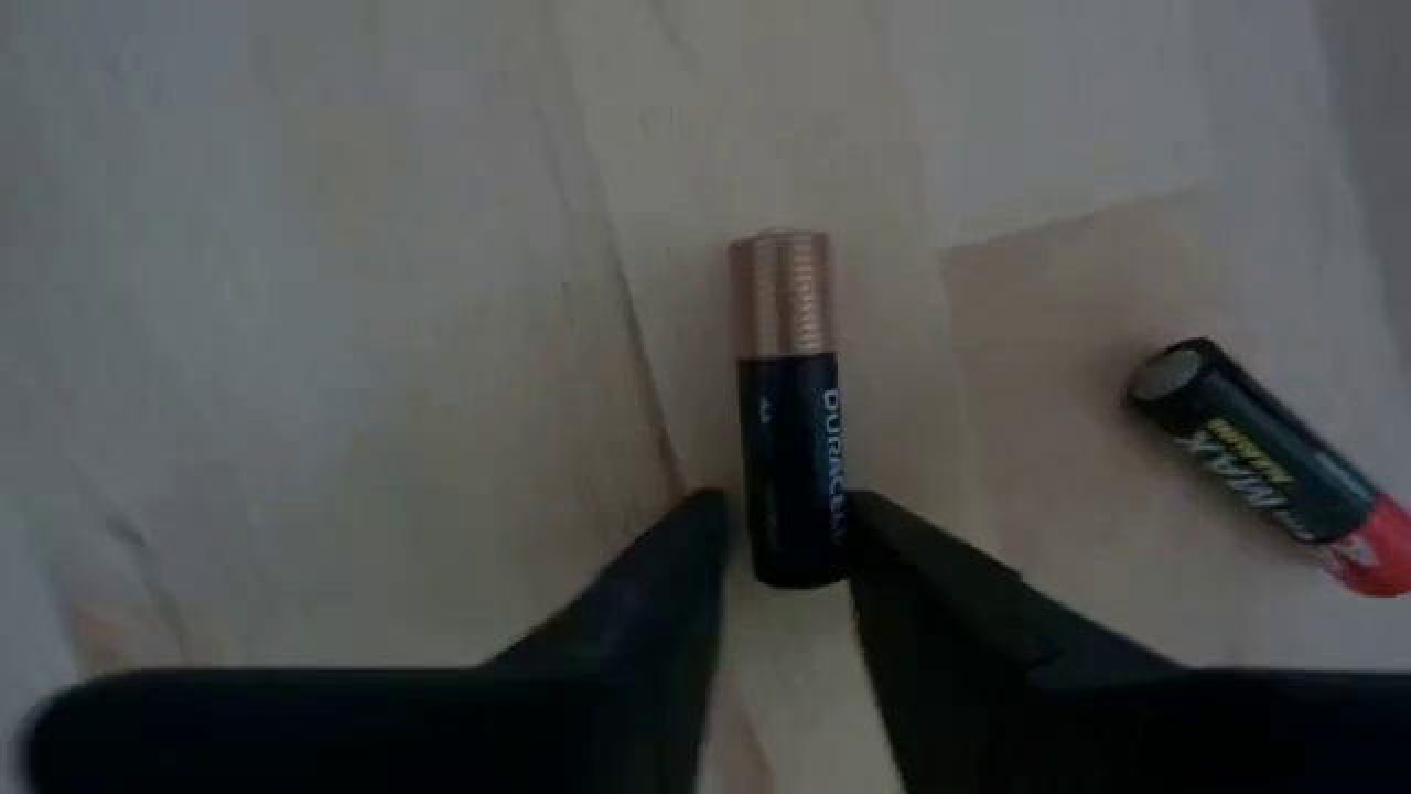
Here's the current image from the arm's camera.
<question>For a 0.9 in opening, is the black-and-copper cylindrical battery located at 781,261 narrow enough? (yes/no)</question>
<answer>yes</answer>
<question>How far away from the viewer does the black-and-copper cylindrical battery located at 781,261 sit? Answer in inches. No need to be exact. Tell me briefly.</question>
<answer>Close to 3 in.</answer>
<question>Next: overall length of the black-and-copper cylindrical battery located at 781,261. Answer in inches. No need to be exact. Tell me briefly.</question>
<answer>close to 2 in</answer>
